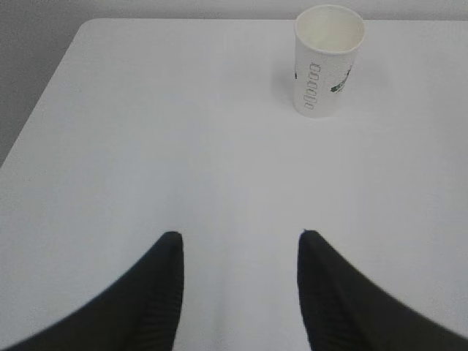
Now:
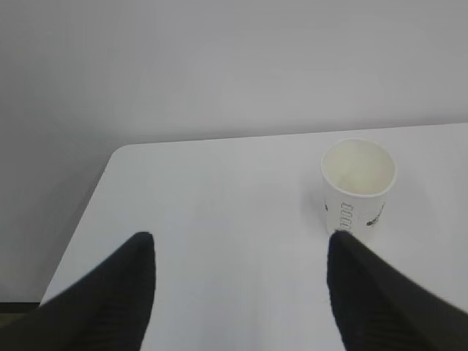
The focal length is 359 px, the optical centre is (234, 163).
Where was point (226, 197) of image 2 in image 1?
[198, 71]
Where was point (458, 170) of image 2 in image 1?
[422, 57]
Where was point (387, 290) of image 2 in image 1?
on the gripper
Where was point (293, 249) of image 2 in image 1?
[261, 118]
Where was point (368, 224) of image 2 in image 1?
[332, 89]
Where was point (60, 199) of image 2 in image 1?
[25, 83]
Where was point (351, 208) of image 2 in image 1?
[318, 69]
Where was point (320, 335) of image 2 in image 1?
[279, 183]
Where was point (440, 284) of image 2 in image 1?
[390, 147]
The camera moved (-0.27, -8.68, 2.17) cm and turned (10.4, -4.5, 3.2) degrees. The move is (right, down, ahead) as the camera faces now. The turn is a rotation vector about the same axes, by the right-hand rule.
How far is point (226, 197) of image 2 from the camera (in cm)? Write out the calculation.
Match in image 1: (198, 71)
Lens distortion: small
Corrected for the turn = (198, 71) rotated by (-10.4, 4.5, -3.2) degrees = (224, 140)
Disparity in y = 140 − 197 = -57 px
Pixels from centre = 140 − 163 = -23 px
Depth = (focal length × move down − pixels from centre × move ahead) / disparity = (359 × (-8.68) − (-23) × 2.17) / (-57) = (-3116.12 − (-49.91)) / (-57) = -3066.21 / (-57) = 53.8 cm
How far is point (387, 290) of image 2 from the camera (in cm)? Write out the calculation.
Match in image 1: it moves with the camera, so can't triangulate
Depth ≈ 8.0 cm
